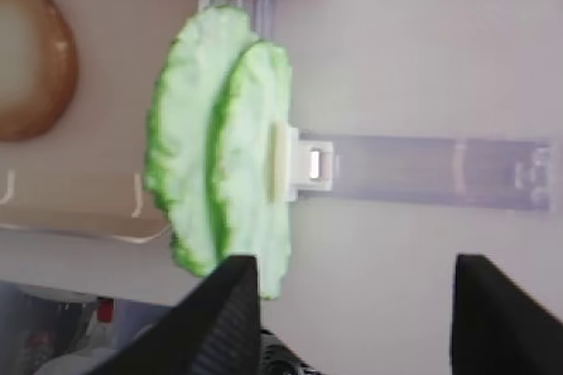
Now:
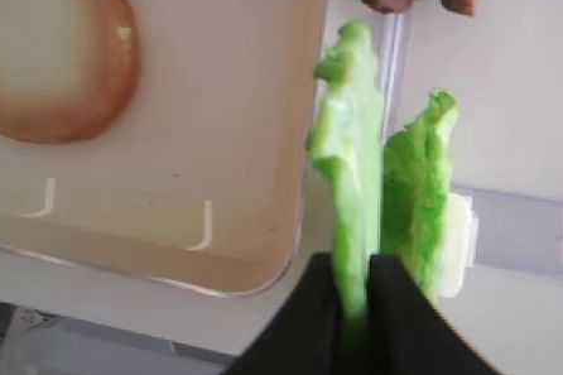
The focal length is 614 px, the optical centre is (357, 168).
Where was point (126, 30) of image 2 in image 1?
[64, 44]
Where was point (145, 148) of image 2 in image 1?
[84, 137]
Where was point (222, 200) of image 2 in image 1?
[143, 171]
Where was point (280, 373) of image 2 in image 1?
on the gripper
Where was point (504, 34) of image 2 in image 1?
[345, 9]
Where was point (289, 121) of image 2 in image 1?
hidden
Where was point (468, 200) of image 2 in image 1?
[328, 144]
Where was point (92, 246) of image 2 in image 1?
[44, 219]
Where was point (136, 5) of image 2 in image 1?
[75, 27]
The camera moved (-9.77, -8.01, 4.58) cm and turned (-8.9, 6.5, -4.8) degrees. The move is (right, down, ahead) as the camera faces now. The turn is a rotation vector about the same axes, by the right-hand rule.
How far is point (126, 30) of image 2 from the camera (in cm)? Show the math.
In image 1: (64, 44)
Lens distortion: small
Without the rotation = (64, 44) rotated by (8.9, -6.5, 4.8) degrees = (-27, -102)
Parallax in x = -27 − 126 = -153 px
Pixels from centre = -27 − 357 = -384 px
Depth = (focal length × move right − pixels from centre × move ahead) ÷ parallax = (614 × (-9.77) − (-384) × 4.58) ÷ (-153) = (-5998.78 − (-1758.72)) ÷ (-153) = -4240.06 ÷ (-153) = 27.7 cm
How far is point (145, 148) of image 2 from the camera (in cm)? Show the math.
In image 1: (84, 137)
Lens distortion: small
Without the rotation = (84, 137) rotated by (8.9, -6.5, 4.8) degrees = (-4, 7)
Parallax in x = -4 − 145 = -149 px
Pixels from centre = -4 − 357 = -361 px
Depth = (focal length × move right − pixels from centre × move ahead) ÷ parallax = (614 × (-9.77) − (-361) × 4.58) ÷ (-149) = (-5998.78 − (-1653.38)) ÷ (-149) = -4345.4 ÷ (-149) = 29.2 cm
